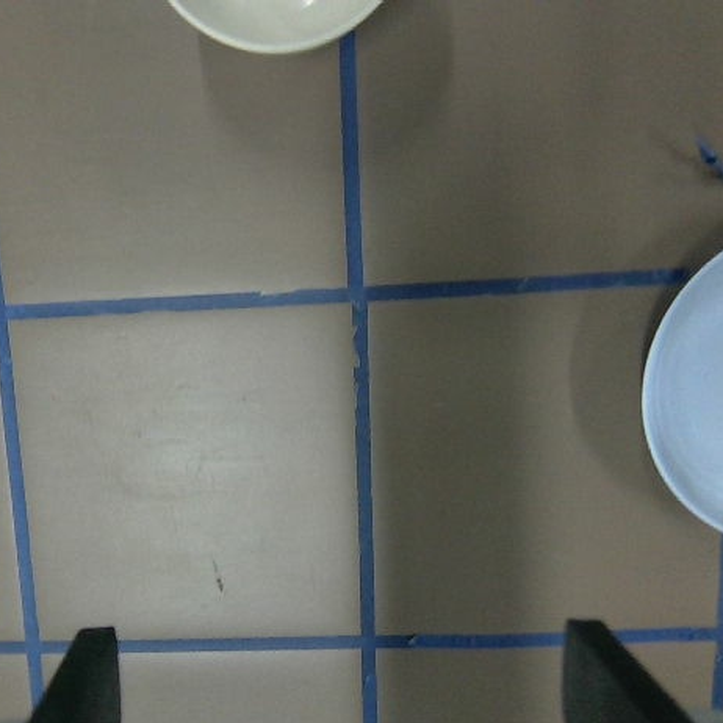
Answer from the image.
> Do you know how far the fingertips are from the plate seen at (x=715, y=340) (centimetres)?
40.3 cm.
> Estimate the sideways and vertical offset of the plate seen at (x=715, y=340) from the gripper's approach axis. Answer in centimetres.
Right: 25.9 cm and up: 4.8 cm.
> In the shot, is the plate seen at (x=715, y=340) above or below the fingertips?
Above.
